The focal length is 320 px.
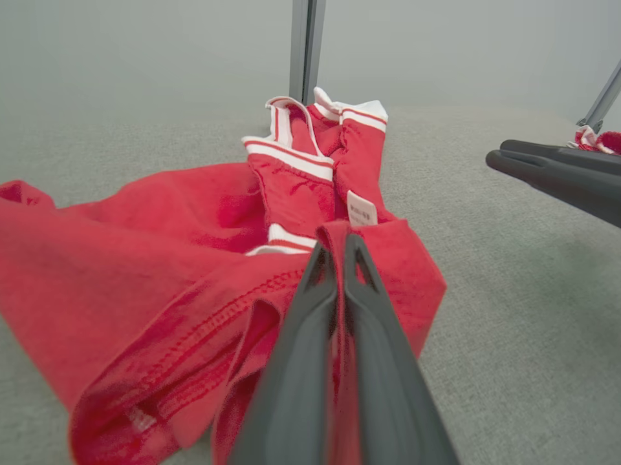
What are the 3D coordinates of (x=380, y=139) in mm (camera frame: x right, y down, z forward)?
(63, -84, 280)

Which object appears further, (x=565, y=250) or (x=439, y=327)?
(x=565, y=250)

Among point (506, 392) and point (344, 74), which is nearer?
point (506, 392)

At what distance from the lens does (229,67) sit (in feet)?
2.061

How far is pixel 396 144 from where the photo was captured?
1.031 feet

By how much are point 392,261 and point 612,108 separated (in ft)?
4.396

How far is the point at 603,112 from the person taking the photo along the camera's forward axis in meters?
0.954

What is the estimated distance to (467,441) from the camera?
0.451 feet

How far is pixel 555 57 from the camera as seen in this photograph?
0.793 metres

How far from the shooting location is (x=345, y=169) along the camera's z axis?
22.2 cm

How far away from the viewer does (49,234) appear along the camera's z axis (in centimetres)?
13.4

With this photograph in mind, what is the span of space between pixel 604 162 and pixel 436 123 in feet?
0.795

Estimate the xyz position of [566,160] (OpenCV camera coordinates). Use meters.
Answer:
(0.138, -0.039, 0.153)

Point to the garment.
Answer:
(149, 259)

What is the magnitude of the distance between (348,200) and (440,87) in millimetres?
751

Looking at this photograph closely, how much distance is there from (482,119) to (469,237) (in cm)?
26.4

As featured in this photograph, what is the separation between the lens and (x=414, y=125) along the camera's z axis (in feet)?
1.169

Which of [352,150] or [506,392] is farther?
[352,150]
